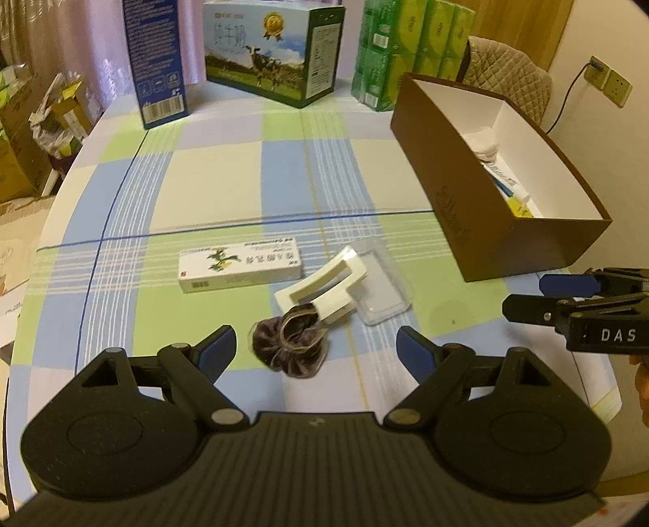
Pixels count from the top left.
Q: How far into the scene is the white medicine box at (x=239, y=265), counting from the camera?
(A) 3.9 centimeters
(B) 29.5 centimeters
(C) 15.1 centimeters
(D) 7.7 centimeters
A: (B) 29.5 centimeters
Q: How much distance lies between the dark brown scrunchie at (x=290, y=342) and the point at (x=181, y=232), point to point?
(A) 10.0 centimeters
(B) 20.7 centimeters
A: (B) 20.7 centimeters
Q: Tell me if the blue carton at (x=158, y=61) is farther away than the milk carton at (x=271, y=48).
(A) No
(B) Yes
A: (A) No
